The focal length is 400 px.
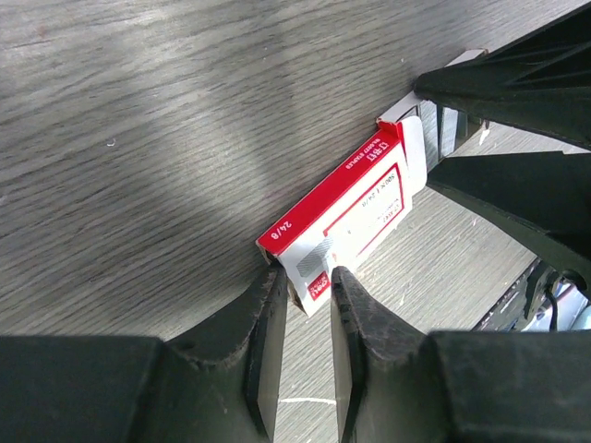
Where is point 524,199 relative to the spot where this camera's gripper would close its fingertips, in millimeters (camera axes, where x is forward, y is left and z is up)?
(4, -87, 27)

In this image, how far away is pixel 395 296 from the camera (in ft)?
0.738

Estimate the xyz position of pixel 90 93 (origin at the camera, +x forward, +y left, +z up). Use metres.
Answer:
(0.090, 0.046, 0.028)

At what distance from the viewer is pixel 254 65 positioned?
0.374 ft

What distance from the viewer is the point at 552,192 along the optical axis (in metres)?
0.151

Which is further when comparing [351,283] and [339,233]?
[339,233]

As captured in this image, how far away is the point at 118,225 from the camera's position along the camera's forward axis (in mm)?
106

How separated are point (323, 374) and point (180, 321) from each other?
101mm

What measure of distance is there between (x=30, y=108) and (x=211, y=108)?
42mm

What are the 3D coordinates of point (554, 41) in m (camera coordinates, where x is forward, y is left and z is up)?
(0.139, -0.093, 0.065)

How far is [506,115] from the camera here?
128mm

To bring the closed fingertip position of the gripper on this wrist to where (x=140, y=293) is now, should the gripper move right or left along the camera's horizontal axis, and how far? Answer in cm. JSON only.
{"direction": "left", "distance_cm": 4.8}

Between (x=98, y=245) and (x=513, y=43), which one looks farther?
(x=513, y=43)

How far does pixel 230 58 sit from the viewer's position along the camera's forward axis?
0.109 m

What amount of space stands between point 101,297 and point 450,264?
0.215 meters

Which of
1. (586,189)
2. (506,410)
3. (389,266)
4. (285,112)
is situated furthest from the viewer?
(389,266)

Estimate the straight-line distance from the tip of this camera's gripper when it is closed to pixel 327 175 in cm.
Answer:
3.7

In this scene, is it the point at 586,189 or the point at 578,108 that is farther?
the point at 586,189

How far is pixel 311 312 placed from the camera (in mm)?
151

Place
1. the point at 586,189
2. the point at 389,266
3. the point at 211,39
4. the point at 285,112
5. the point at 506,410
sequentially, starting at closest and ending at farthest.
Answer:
the point at 506,410
the point at 211,39
the point at 285,112
the point at 586,189
the point at 389,266

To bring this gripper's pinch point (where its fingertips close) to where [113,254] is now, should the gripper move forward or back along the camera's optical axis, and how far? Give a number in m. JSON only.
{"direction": "back", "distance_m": 0.042}

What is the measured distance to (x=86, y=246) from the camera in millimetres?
102

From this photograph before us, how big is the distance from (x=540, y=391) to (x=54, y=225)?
0.331 ft

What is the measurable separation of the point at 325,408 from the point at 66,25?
0.679 feet

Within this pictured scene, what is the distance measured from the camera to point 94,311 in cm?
11.0

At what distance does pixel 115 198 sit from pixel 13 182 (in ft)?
0.071

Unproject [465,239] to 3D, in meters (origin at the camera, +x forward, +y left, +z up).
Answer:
(0.262, -0.114, -0.012)
